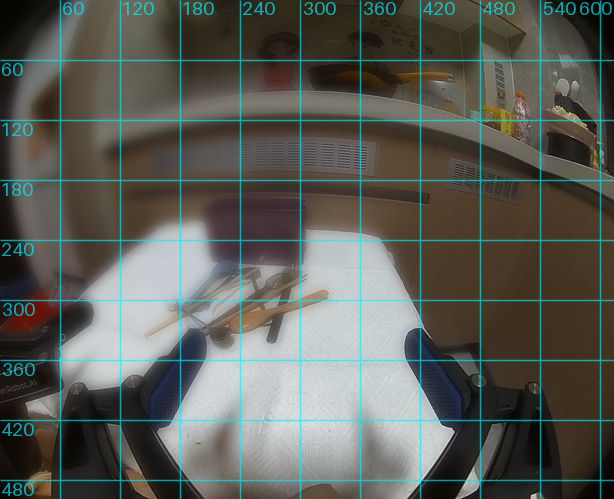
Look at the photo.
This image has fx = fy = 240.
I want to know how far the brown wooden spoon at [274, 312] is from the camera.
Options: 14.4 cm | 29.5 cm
29.5 cm
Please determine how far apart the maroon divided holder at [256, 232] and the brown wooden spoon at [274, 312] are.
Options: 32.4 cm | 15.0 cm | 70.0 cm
15.0 cm
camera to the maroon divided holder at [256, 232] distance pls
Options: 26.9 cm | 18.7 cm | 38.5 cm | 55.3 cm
38.5 cm
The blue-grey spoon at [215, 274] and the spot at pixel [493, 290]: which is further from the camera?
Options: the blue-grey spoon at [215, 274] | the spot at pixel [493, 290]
the spot at pixel [493, 290]
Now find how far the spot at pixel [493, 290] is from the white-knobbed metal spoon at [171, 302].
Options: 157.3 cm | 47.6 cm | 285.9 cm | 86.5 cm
86.5 cm
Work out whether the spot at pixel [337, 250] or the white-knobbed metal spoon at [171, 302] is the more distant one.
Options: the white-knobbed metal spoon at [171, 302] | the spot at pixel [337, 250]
the spot at pixel [337, 250]
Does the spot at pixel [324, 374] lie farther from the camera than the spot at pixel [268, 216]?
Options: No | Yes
No
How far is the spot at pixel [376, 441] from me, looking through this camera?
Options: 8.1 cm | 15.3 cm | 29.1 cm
15.3 cm
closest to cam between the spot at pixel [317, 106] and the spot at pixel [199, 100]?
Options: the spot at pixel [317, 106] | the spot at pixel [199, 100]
the spot at pixel [317, 106]
